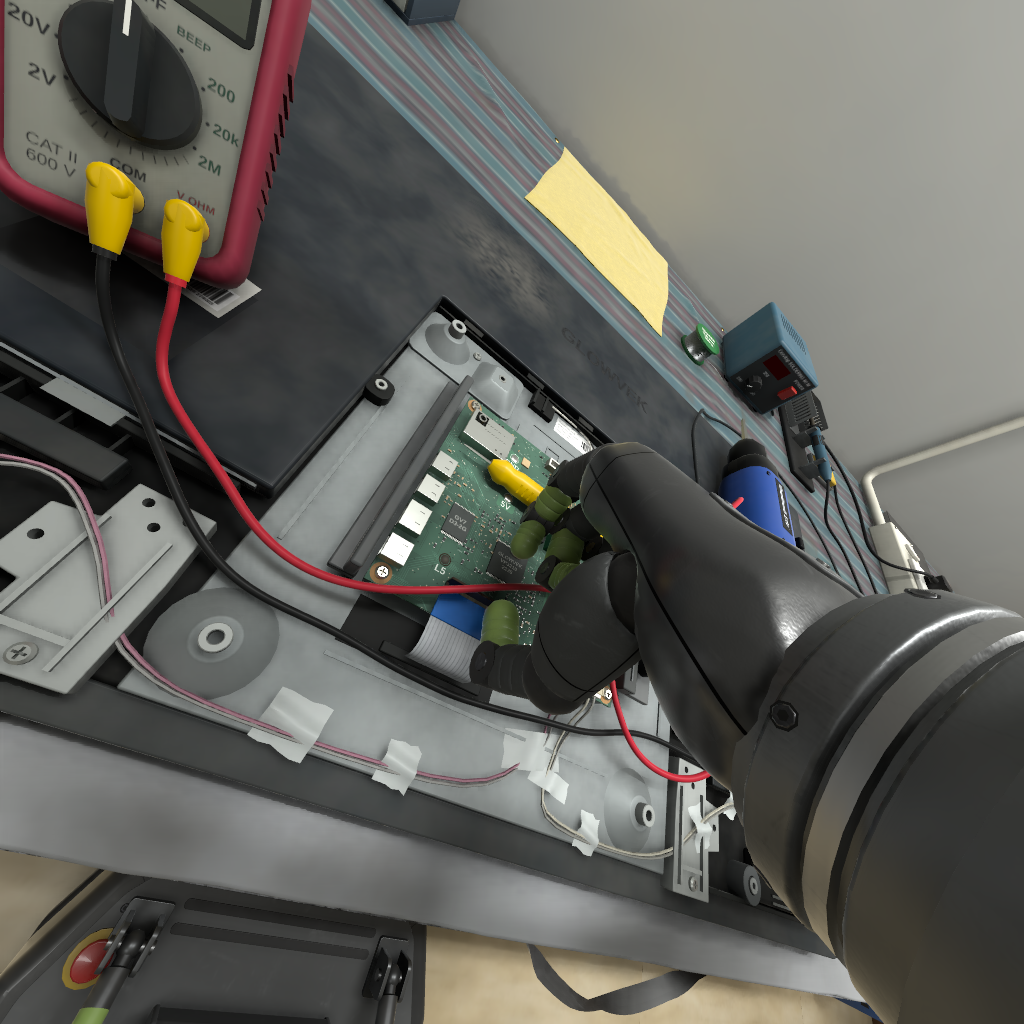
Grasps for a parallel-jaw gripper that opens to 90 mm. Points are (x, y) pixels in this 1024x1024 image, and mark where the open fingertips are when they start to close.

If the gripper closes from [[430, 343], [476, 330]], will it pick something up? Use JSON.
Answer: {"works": true}

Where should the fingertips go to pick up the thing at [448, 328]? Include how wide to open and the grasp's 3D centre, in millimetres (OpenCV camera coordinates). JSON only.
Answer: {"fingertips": [[434, 352], [469, 319]], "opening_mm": 52, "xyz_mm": [-40, -119, 256]}

